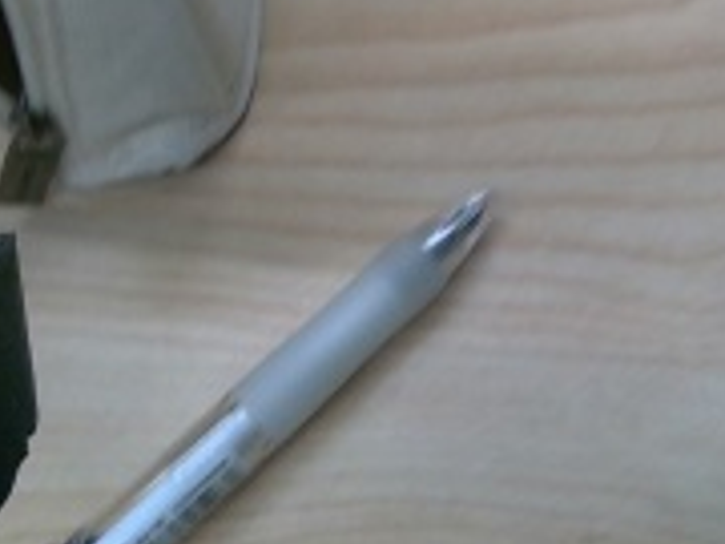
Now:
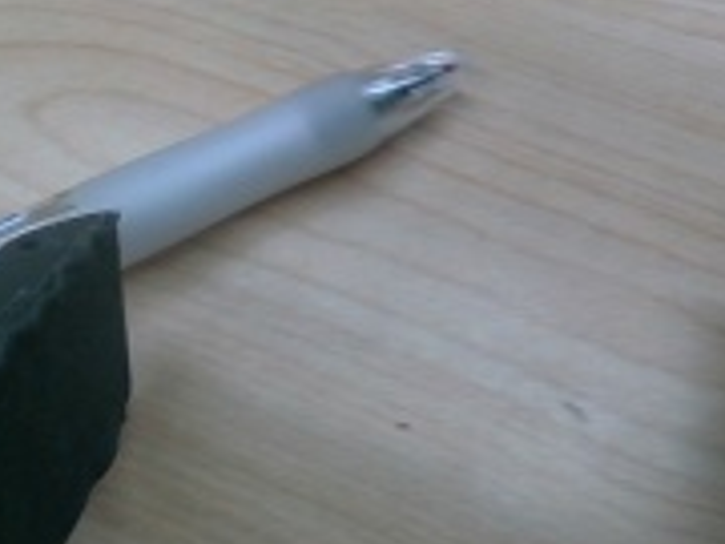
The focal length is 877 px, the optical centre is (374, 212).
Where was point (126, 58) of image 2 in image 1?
out of view
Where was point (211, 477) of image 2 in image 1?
out of view
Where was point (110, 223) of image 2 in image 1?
on the gripper
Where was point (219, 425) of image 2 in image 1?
out of view
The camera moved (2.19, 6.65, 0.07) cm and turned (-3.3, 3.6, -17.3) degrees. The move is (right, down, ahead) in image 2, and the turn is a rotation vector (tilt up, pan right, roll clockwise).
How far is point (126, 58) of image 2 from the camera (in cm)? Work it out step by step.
In image 1: out of view, so can't triangulate
Depth by eye ≈ 12.9 cm
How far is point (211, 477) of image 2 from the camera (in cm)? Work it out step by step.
In image 1: out of view, so can't triangulate
Depth by eye ≈ 10.0 cm
